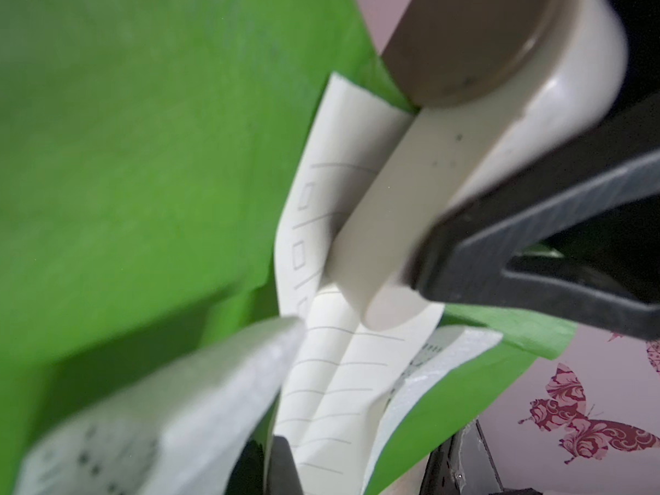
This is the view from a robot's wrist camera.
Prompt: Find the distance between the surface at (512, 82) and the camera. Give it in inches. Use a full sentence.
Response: Relative to the camera, the surface at (512, 82) sits at a depth of 3.0 in.

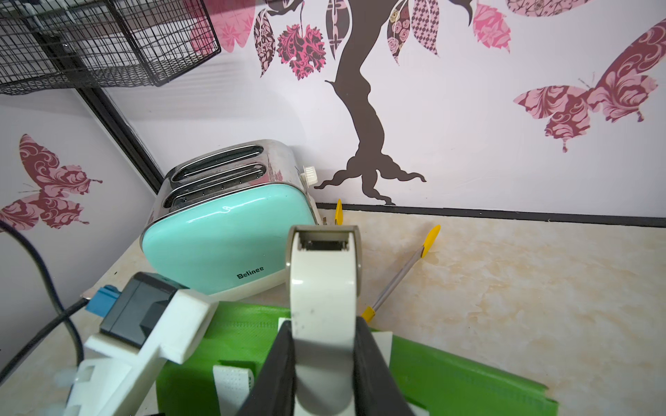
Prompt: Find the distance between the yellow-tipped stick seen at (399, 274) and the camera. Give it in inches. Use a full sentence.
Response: Relative to the camera, the yellow-tipped stick seen at (399, 274) sits at a depth of 15.6 in.

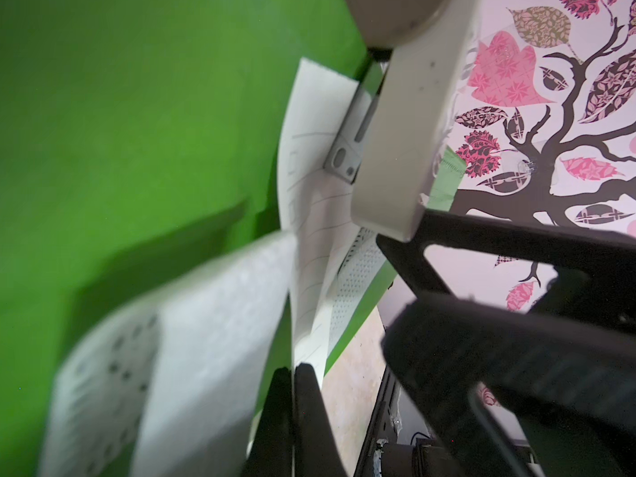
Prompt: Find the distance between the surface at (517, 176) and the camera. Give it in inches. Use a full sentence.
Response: Relative to the camera, the surface at (517, 176) sits at a depth of 25.7 in.

